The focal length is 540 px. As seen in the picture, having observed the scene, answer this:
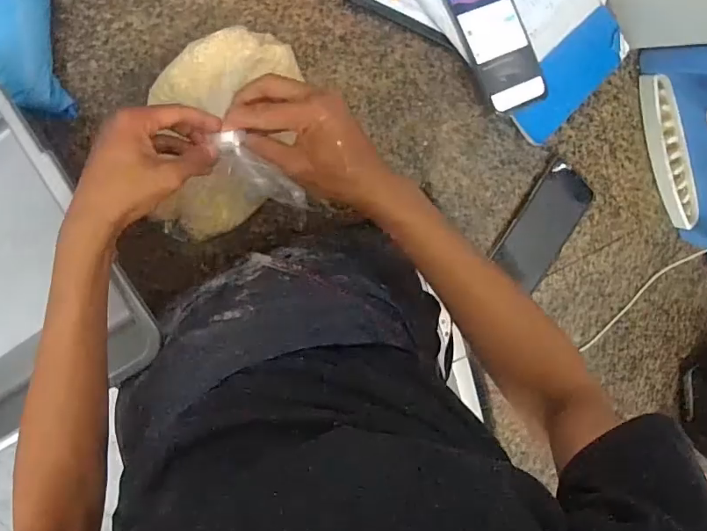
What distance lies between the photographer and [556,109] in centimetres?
60.7

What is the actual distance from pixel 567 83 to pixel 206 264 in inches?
18.99

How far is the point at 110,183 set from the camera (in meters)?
0.364

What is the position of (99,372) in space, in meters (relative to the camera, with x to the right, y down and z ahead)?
(-0.187, 0.079, 0.364)

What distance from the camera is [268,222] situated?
57.7 centimetres

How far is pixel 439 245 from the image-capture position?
429mm

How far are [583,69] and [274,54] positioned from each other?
1.261 feet

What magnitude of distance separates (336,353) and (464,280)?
128 mm

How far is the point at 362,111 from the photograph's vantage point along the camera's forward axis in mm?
572

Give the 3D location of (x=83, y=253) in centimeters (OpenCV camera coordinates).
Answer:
(-19.6, -1.2, 36.2)

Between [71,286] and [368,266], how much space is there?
24.6 centimetres

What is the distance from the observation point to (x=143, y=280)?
0.547 meters

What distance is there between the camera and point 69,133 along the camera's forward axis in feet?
1.620

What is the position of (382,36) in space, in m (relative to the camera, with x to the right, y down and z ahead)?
(0.042, -0.248, 0.556)

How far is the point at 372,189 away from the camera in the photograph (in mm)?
422

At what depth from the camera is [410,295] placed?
46.9 cm
